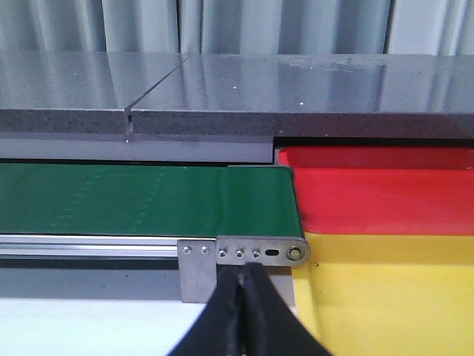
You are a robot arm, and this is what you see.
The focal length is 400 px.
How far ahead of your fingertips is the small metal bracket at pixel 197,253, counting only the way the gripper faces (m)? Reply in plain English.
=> Moving straight along its axis, the tool tip reaches the level of the small metal bracket at pixel 197,253 after 0.205 m.
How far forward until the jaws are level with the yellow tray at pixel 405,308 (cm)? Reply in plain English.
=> The along-axis distance from the fingertips to the yellow tray at pixel 405,308 works out to 20.1 cm.
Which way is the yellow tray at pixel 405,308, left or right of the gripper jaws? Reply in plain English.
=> The yellow tray at pixel 405,308 is positioned to the gripper's right.
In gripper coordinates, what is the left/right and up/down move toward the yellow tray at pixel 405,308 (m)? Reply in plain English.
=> To center the yellow tray at pixel 405,308 on the tool axis, the gripper moves 0.143 m to the right and 0.155 m down.
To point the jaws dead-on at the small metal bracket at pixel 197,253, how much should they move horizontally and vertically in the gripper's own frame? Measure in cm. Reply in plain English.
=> In the end effector's frame, pointing the fingers straight at the small metal bracket at pixel 197,253 calls for a shift of 4.1 cm to the left and 10.4 cm down.
